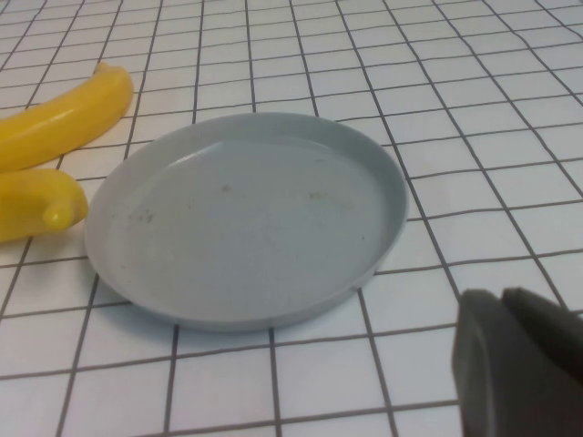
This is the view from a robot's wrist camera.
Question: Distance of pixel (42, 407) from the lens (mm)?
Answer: 250 mm.

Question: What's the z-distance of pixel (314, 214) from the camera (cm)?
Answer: 33.1 cm.

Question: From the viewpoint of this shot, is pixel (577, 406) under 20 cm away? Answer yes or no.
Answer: Yes.

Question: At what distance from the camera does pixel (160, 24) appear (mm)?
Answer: 569 mm.

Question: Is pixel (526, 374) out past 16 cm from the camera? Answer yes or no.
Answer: No.

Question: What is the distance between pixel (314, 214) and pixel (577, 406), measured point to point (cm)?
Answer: 25.9 cm.

